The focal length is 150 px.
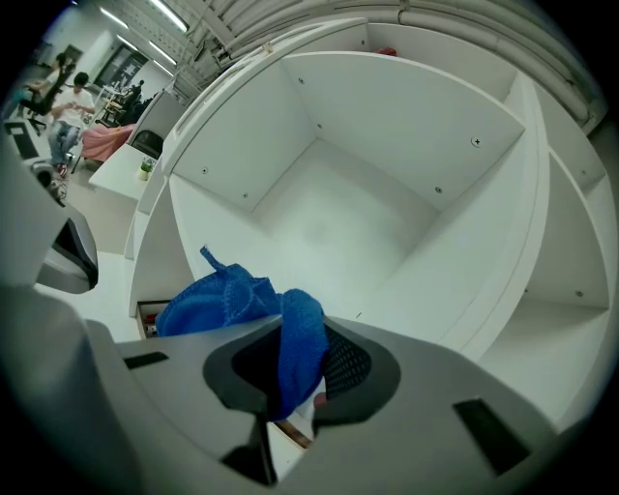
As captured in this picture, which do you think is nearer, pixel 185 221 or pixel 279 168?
pixel 185 221

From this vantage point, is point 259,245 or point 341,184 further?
point 341,184

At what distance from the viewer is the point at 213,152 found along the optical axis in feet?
0.77

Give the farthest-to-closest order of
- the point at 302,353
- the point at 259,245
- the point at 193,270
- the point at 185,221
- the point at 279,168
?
the point at 279,168 → the point at 259,245 → the point at 185,221 → the point at 193,270 → the point at 302,353

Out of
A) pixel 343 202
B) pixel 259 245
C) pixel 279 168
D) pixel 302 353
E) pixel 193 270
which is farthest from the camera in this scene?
pixel 279 168

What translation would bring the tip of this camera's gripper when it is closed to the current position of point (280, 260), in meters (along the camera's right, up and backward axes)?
(-0.050, 0.018, -0.198)

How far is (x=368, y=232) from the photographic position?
302mm

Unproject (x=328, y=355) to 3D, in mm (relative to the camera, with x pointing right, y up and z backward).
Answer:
(14, -77, -87)

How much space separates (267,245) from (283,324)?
0.810ft

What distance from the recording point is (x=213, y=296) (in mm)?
106

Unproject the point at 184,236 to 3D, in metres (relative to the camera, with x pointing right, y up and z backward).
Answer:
(-0.143, 0.009, -0.139)

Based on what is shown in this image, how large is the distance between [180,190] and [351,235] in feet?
1.11

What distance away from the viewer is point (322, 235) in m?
0.34

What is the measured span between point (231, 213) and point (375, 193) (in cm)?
32.6

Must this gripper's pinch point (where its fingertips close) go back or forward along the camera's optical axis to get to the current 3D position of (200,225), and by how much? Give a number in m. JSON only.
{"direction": "forward", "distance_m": 0.067}

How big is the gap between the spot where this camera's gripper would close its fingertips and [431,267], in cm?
15.0

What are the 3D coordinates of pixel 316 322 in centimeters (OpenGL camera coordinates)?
(0.6, -5.3, -9.1)

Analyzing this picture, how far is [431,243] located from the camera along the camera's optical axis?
0.18 m

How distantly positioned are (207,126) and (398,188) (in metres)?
0.41

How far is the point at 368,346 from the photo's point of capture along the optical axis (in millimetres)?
61

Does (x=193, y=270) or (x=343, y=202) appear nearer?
(x=193, y=270)

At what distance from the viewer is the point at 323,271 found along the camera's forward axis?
1.068 feet

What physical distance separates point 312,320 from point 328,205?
0.967ft

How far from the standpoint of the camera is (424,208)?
0.26 metres

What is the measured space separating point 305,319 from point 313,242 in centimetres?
26.1

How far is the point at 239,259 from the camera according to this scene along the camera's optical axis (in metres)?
0.19

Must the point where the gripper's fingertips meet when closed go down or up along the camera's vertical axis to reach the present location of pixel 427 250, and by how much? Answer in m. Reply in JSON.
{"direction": "up", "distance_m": 0.043}
